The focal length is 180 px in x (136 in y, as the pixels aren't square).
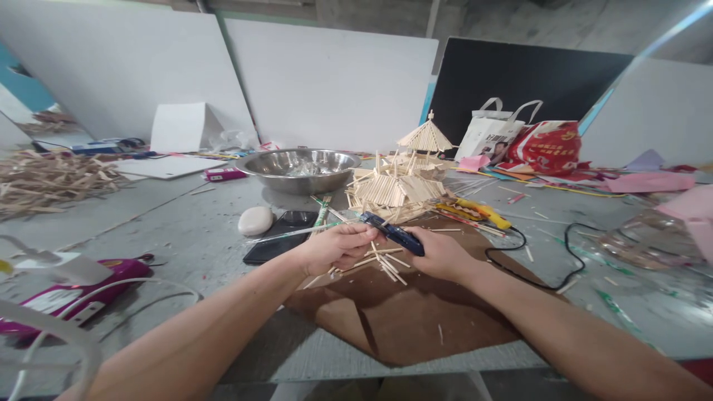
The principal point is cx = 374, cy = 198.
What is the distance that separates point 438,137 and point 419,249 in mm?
454

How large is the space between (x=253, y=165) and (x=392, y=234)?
46.2cm

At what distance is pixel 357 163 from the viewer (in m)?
0.519

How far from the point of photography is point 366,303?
0.239m

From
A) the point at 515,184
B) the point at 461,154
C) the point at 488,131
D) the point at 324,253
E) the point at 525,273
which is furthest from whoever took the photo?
the point at 461,154

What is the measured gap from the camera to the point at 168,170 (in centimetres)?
57.1

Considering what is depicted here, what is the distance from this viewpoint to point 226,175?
0.554m

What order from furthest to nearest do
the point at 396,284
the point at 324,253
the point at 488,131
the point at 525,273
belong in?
the point at 488,131 > the point at 525,273 > the point at 396,284 > the point at 324,253

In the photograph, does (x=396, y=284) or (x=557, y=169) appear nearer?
(x=396, y=284)

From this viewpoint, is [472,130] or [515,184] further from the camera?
[472,130]

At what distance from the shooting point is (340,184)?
508mm

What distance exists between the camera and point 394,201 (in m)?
0.342

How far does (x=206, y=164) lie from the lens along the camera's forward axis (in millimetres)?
651

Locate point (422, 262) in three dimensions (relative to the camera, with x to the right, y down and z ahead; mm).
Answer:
(62, 110, 229)

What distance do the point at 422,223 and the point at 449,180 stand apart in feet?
1.203

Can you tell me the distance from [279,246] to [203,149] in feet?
2.684

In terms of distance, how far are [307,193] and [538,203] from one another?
71.0 centimetres

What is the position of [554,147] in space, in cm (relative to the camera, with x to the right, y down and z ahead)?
(72.1, -27.6, 71.2)

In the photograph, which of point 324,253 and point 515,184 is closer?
point 324,253

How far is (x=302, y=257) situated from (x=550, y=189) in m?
0.896

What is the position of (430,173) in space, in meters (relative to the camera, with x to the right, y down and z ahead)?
(0.170, -0.104, 0.547)

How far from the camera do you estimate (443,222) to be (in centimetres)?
42.4

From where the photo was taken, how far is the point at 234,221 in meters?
0.384
